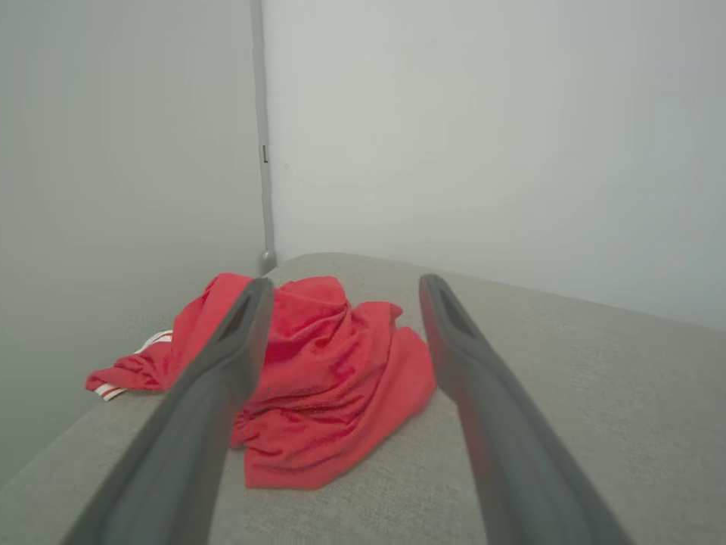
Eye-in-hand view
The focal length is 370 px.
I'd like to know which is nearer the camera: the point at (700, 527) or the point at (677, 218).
The point at (700, 527).

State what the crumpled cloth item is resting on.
A grey surface.

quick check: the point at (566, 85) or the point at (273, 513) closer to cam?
The point at (273, 513).

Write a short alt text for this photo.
A crumpled red garment with white stripes lies on a grey surface between two gripper fingers.

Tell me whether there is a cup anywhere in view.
No, there is no cup.

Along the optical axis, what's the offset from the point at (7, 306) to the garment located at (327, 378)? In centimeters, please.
Roughly -12.2 centimetres.

